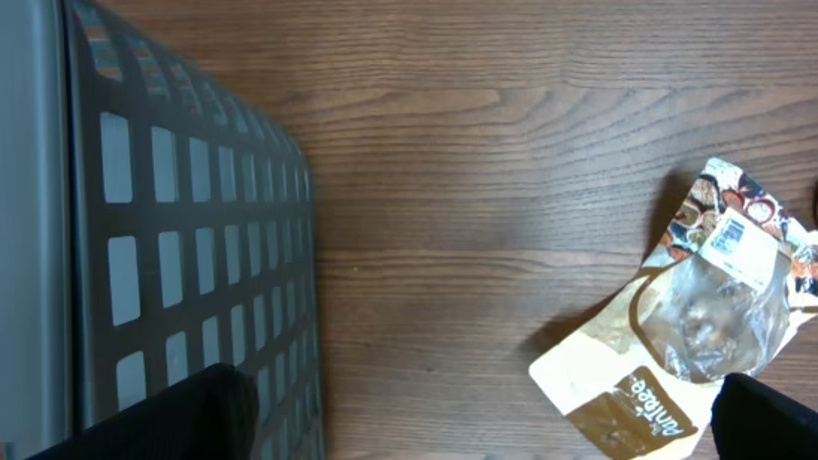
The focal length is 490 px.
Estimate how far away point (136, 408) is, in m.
0.072
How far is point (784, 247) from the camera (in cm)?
33.0
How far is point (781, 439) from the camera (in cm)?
7.6
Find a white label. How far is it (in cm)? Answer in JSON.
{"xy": [738, 250], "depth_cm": 31.9}
